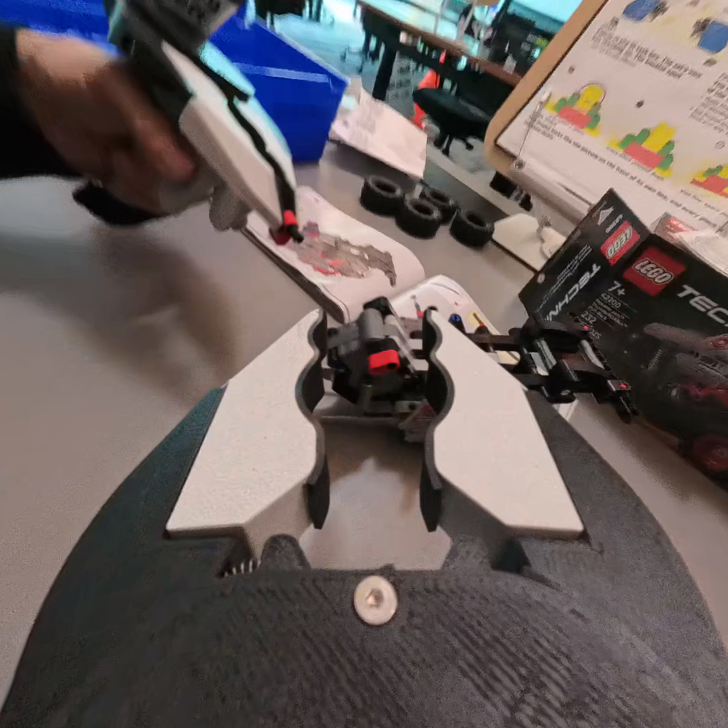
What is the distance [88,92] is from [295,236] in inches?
5.28

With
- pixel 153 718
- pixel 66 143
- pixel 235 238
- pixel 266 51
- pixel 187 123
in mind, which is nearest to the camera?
pixel 153 718

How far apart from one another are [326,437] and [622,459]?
255 millimetres

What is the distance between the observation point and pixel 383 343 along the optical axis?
0.184 metres

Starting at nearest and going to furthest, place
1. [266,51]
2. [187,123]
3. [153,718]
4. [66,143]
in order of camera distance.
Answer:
[153,718], [187,123], [66,143], [266,51]

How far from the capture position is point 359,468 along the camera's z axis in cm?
23.5

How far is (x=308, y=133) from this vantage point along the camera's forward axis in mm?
449

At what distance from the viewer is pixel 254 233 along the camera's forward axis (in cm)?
34.2

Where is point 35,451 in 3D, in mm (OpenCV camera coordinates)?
(-164, 42, 191)

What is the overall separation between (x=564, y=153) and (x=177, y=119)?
412mm

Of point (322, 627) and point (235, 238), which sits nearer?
point (322, 627)

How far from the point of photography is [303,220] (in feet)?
1.257

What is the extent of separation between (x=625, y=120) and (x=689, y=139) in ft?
0.208

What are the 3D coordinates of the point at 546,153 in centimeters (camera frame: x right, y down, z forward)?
(21.1, -24.5, 40.4)

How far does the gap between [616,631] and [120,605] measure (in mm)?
69

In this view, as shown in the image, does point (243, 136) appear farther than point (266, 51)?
No

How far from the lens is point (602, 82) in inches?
14.81

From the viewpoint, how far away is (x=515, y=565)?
64mm

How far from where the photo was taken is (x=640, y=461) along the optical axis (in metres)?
0.313

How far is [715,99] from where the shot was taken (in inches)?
13.05

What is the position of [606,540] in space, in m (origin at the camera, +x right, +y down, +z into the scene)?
(0.040, 0.029, 0.061)

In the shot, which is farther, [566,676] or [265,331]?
[265,331]

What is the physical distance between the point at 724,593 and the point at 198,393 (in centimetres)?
38.3
